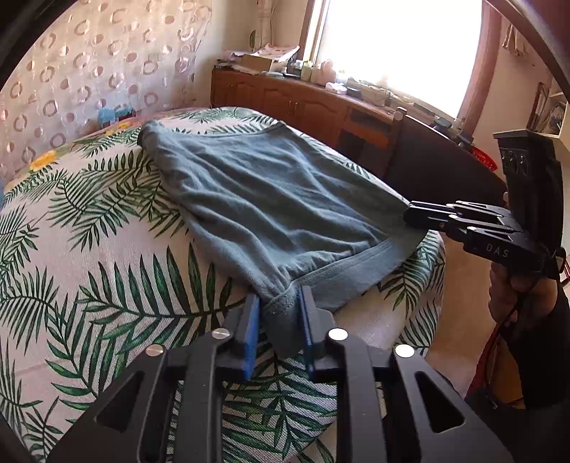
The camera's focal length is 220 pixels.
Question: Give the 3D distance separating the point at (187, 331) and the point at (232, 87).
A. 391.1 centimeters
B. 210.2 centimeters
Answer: B.

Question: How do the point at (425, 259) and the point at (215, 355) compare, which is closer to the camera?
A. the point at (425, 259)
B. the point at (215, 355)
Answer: B.

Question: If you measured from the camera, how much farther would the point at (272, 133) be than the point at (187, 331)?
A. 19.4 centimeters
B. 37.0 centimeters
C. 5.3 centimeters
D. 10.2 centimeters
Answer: A.

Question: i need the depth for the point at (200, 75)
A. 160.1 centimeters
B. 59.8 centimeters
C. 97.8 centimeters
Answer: A.

